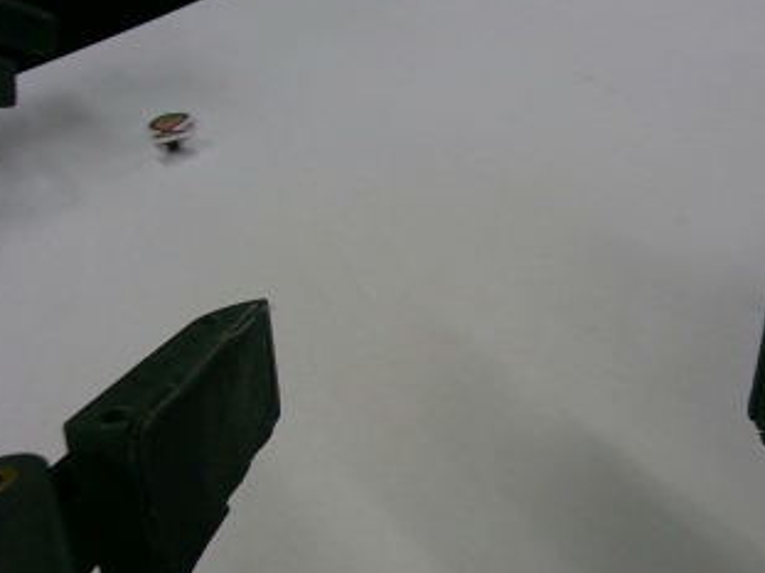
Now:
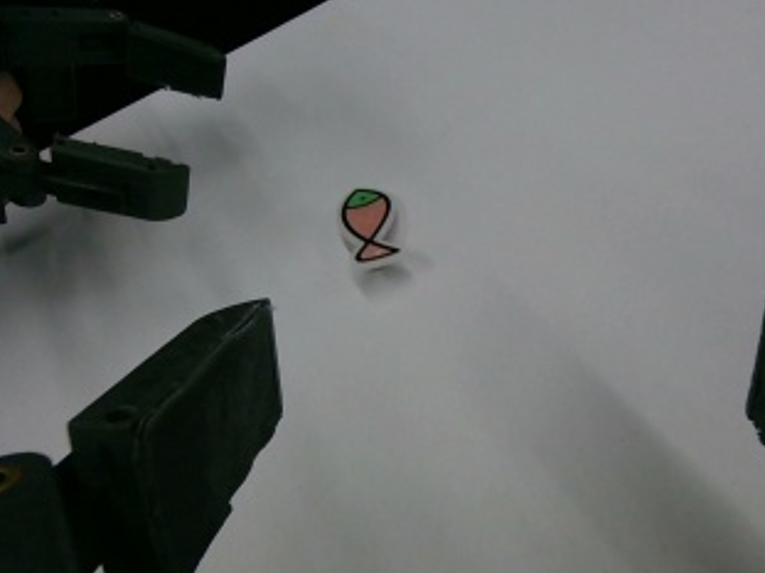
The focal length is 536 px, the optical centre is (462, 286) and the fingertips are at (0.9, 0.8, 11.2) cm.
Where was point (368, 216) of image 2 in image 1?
[169, 122]
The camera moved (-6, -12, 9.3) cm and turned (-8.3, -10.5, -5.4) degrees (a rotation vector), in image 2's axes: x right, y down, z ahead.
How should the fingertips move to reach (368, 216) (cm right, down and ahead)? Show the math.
In image 1: (169, 122)
Lens distortion: small
With the camera's turn undone = (169, 122) rotated by (8.3, 10.5, 5.4) degrees = (293, 27)
Shift in y = 27 - 216 = -189 px
Pixels from centre = 27 - 286 = -259 px
Depth = (focal length × move down - pixels from centre × move ahead) / shift = (536 × (-12) - (-259) × 9.3) / (-189) = (-6432 - (-2408.7)) / (-189) = -4023.3 / (-189) = 21.3 cm
Right of the camera = (x - centre x) × depth / focal length = (368 - 462) × 21.3 / 536 = -3.7 cm
Down from the camera = (y - centre y) × depth / focal length = (216 - 286) × 21.3 / 536 = -2.8 cm
From the fingertips = (right, down, depth) - fingertips = (-3.7, -2.8, 21.3) - (0.9, 0.8, 11.2) = (-4.6, -3.6, 10.1) cm
Between the fingers? no
